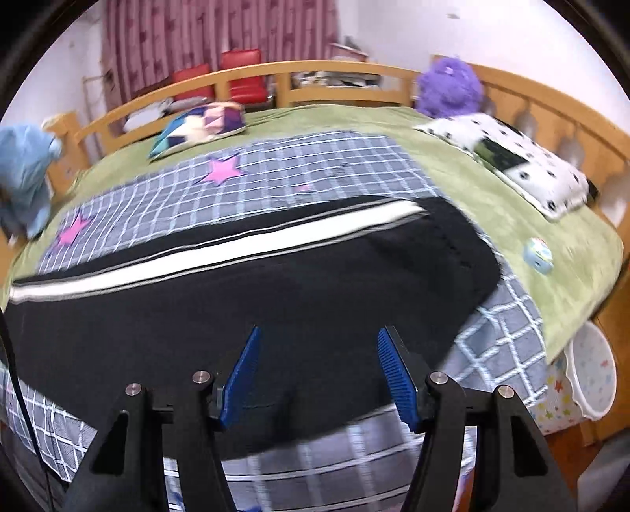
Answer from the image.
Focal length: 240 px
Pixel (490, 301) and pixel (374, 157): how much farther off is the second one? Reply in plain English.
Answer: 10.5 in behind.
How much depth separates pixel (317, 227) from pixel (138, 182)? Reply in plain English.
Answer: Close to 7.0 in.
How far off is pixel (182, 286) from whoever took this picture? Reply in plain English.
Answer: 9.6 in or so.
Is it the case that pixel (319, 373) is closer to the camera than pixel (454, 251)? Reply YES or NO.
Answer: YES
